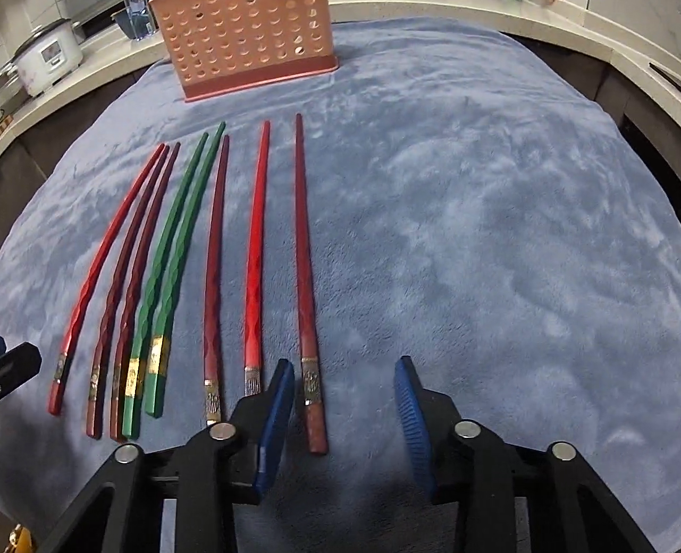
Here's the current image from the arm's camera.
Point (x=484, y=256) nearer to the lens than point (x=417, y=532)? No.
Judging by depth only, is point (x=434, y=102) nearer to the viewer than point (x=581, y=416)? No.
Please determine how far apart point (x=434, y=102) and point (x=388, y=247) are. 16.0 cm.
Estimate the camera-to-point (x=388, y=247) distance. 16.4 cm.
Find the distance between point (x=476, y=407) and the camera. 11.7 cm.
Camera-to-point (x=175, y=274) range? 16.6 cm.
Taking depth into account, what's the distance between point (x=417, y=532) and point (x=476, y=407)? 5.6 cm.
